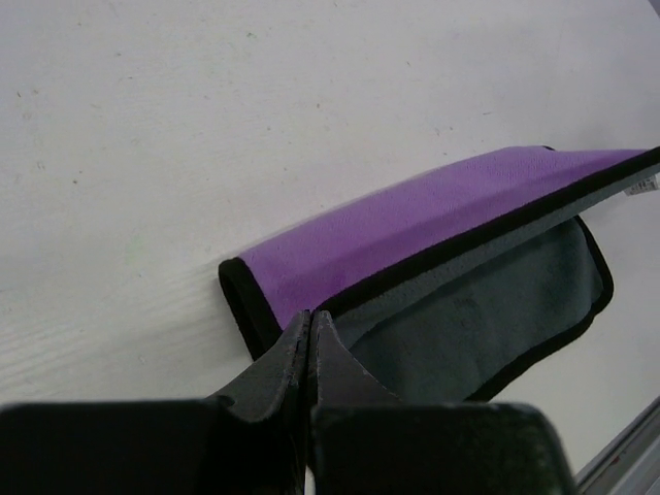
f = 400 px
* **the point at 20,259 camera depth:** 194 millimetres
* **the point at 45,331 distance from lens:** 189 millimetres
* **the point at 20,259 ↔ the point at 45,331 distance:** 38 millimetres
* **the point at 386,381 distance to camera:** 238 millimetres
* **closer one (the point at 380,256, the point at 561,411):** the point at 380,256
